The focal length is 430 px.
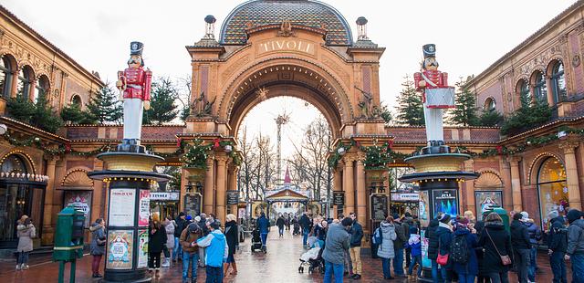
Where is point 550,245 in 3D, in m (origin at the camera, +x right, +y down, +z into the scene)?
(6.29, 2.52, 10.52)

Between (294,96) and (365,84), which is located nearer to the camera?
(365,84)

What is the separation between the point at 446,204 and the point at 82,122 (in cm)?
2278

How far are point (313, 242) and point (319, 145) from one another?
28.6m

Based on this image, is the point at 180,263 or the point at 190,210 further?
the point at 190,210

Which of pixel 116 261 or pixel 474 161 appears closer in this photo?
pixel 116 261

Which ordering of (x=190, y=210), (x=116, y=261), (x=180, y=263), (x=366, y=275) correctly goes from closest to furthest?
(x=116, y=261) < (x=366, y=275) < (x=180, y=263) < (x=190, y=210)

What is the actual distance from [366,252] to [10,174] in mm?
16925

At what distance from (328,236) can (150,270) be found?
6.51 m

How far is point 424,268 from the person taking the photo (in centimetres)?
1130

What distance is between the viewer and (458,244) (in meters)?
8.52

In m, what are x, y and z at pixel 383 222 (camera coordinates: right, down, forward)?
(2.63, 2.32, 12.41)

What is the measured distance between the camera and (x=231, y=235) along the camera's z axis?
42.0ft

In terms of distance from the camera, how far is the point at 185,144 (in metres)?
22.6

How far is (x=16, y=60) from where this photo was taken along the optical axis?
21.3 meters

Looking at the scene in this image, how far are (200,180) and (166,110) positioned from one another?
13.7 meters

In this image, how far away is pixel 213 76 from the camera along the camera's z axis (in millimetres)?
23859

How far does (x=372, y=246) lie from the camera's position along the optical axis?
56.6 ft

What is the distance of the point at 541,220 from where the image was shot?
2192 centimetres

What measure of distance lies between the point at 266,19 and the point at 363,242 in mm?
14381

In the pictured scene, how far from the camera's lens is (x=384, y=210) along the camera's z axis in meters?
20.1

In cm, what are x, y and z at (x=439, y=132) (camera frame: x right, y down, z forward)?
(415, -24, 1220)

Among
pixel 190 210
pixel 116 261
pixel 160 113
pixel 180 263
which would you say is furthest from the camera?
pixel 160 113
